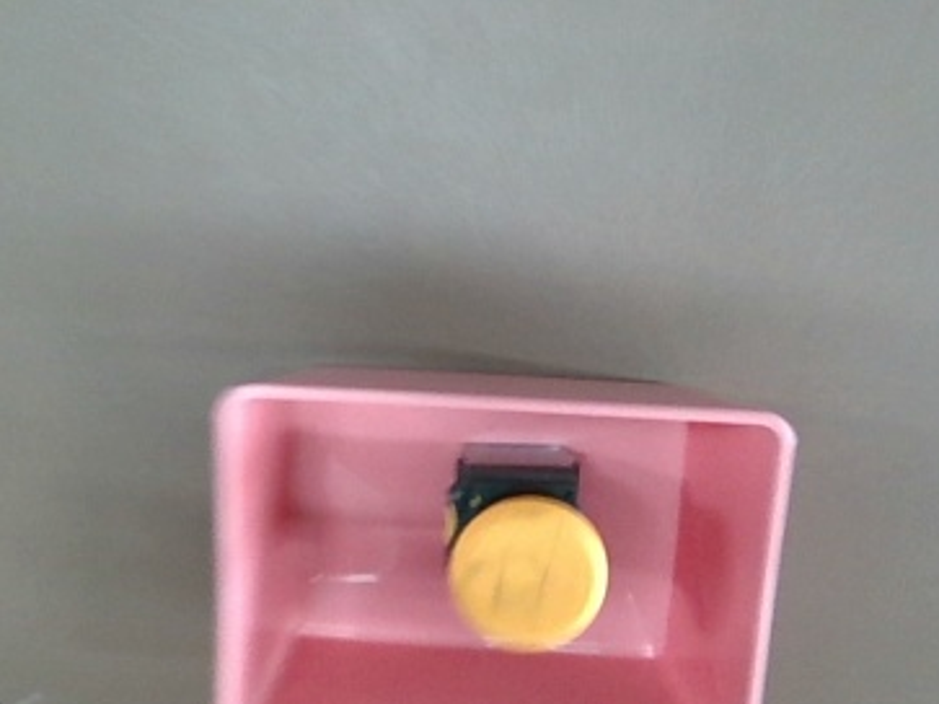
**For the yellow button, is its width over 1.6 cm?**
Yes.

